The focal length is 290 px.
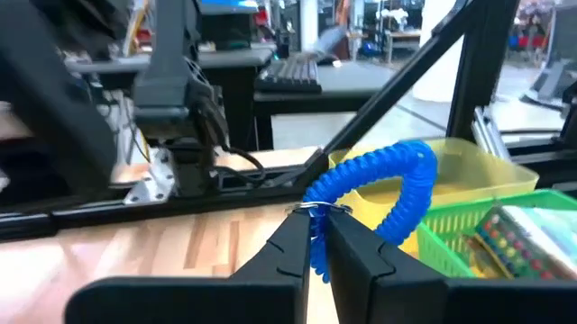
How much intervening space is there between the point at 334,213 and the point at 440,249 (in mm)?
165

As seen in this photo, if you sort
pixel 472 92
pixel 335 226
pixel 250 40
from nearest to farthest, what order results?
pixel 335 226 < pixel 472 92 < pixel 250 40

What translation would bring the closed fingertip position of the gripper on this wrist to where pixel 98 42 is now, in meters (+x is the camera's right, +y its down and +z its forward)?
(-0.141, -0.102, 0.087)

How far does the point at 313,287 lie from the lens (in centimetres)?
25.6

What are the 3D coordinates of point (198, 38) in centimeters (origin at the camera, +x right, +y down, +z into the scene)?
(-10.8, -14.8, 33.9)

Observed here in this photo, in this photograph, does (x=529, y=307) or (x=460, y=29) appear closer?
(x=529, y=307)

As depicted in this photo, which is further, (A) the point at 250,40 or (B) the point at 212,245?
(A) the point at 250,40

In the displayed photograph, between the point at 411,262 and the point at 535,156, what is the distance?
0.504 m

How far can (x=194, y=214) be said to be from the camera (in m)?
0.364

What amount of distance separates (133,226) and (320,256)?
318mm

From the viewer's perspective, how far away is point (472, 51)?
1.097 ft

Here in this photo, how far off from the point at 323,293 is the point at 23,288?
0.898 feet

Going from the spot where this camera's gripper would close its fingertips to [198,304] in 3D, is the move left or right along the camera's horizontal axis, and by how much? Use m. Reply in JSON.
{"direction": "left", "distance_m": 0.021}

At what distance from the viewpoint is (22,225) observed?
0.332 m

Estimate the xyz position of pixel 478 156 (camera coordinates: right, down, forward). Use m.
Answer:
(0.227, -0.010, 0.352)

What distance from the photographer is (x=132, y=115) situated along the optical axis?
291 millimetres

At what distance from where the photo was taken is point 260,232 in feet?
1.075

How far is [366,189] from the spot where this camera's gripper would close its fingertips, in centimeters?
28.4

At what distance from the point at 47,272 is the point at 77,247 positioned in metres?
0.036

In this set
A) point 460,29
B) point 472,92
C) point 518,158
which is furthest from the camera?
point 518,158

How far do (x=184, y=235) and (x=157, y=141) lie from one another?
0.112 metres

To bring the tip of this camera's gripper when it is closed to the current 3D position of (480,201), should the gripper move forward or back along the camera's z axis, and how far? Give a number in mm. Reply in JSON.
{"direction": "forward", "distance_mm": 151}

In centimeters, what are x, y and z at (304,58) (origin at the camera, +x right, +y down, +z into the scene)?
(4.7, -38.3, 105.5)

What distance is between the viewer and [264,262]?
0.064 m

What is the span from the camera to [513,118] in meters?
2.408

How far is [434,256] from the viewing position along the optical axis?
23.4 cm

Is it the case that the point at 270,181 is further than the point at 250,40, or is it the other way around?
the point at 250,40
